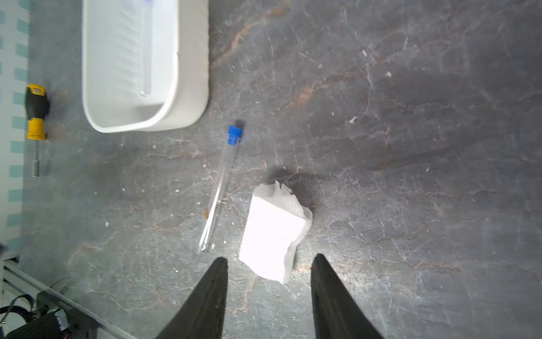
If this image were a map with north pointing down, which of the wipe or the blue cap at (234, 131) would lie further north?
the wipe
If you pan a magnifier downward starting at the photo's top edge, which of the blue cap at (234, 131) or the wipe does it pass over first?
the blue cap
